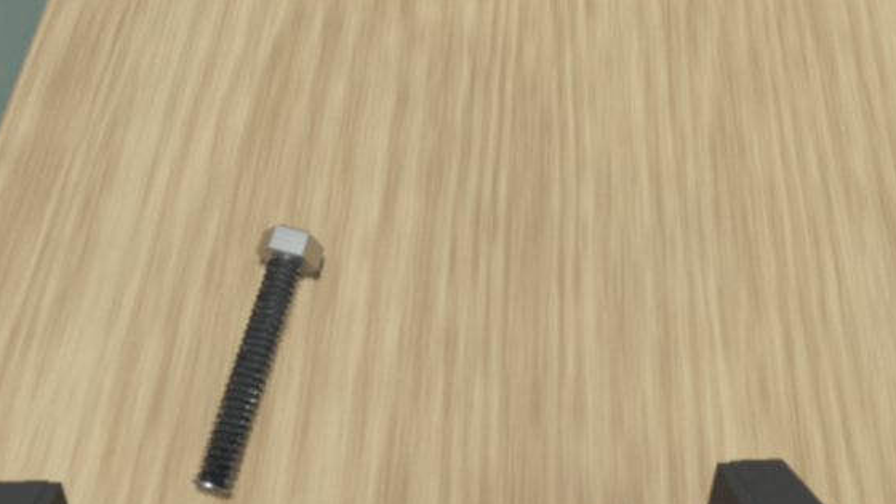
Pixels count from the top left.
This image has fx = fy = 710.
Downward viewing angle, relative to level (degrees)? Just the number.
66
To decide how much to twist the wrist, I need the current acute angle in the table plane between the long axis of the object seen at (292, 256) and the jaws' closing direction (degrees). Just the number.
74
